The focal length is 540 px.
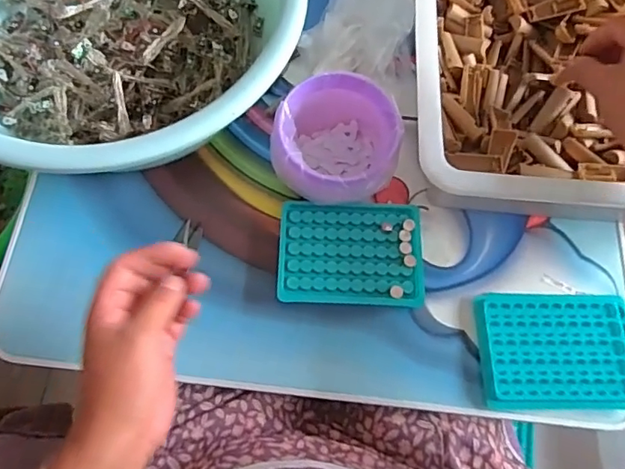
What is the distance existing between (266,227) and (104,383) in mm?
228

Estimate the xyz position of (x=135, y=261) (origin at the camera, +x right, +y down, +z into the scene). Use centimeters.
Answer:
(-12.9, 1.8, 39.4)

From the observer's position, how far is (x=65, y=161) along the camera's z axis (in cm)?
44.4

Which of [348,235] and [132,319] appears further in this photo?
[348,235]

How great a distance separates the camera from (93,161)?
1.470ft

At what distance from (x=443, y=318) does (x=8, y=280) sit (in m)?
0.406

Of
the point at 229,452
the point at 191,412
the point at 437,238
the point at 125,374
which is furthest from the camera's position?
the point at 437,238

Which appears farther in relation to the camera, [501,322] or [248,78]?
[501,322]

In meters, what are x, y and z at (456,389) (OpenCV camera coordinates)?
(0.126, 0.133, 0.498)

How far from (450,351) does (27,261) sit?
1.334 ft

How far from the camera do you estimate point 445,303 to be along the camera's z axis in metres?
0.515

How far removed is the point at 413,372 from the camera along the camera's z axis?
512mm

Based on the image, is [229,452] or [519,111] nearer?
[229,452]

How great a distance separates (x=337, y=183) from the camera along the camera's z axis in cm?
45.9

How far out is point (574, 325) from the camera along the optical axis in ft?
1.639

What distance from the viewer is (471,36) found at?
51.3 centimetres

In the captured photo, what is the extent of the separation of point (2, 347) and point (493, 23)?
1.878 feet

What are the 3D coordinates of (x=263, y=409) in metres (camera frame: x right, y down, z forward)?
(-0.044, 0.152, 0.499)

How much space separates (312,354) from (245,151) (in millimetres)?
209

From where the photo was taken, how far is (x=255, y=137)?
1.828 ft

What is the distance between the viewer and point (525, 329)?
1.631 ft

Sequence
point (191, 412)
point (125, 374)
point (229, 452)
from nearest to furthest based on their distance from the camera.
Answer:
point (125, 374) < point (229, 452) < point (191, 412)

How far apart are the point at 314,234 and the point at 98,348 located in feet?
0.734
